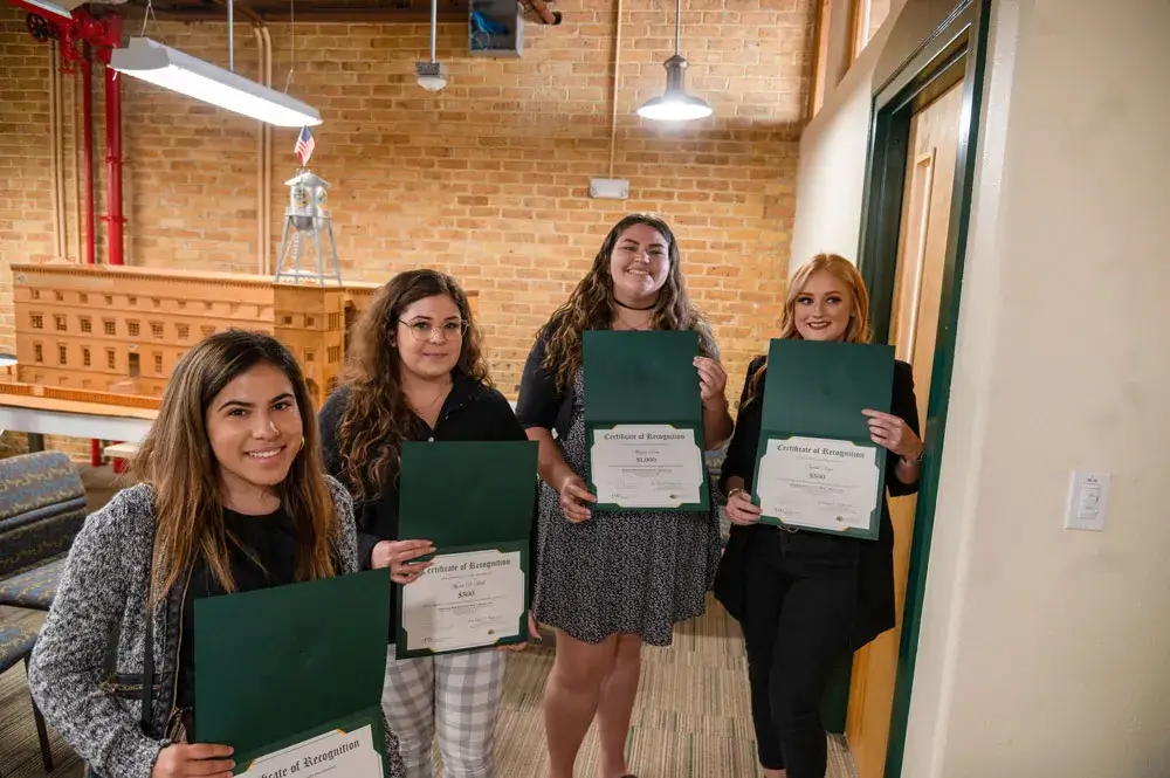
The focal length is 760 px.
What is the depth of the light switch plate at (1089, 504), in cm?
141.0
